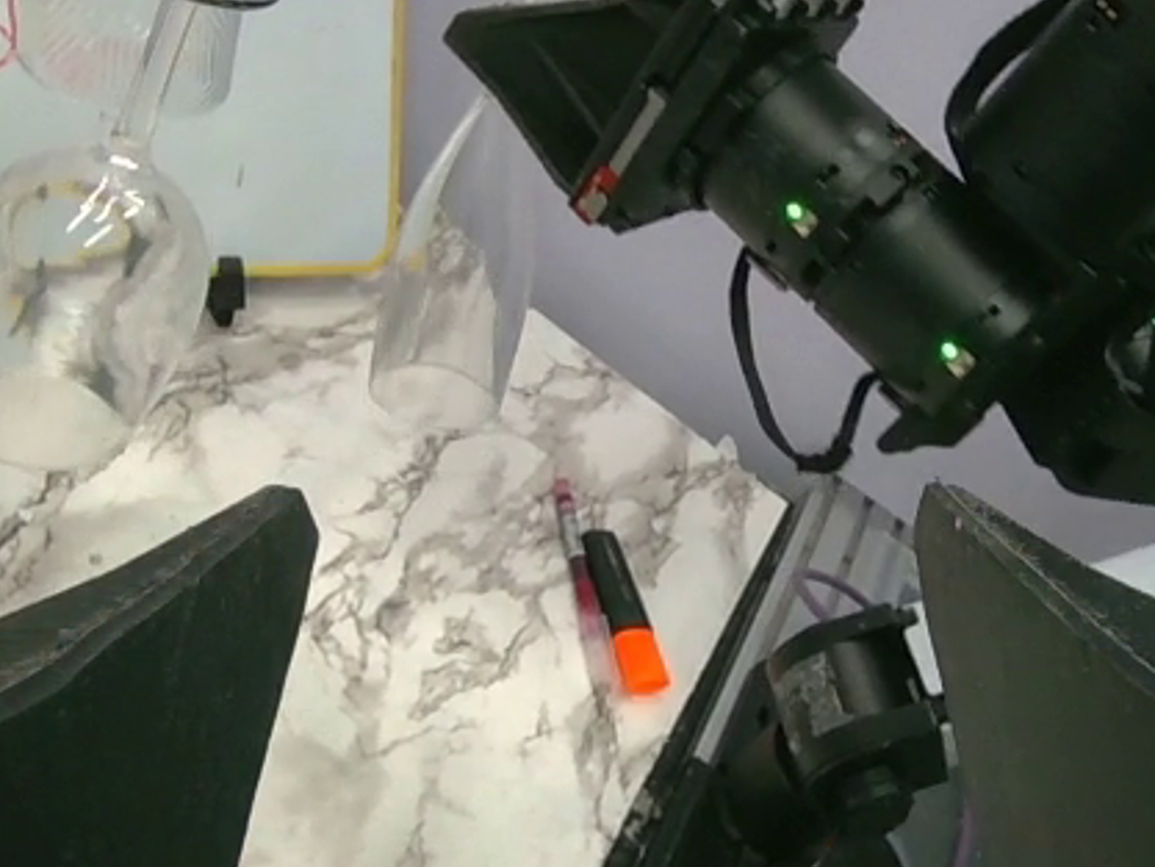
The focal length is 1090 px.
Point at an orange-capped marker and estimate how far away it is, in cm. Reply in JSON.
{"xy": [643, 671], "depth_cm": 59.6}
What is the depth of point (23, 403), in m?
0.32
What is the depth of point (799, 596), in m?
0.73
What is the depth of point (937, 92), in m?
0.68
